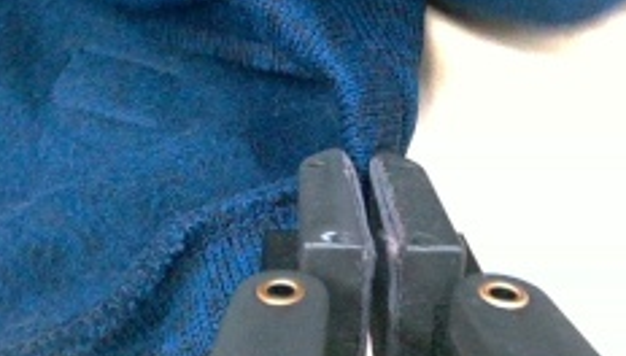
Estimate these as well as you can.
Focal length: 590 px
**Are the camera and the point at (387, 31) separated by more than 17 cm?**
nope

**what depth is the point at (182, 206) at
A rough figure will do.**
approx. 11 cm

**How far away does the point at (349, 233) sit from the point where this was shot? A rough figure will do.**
approx. 7 cm

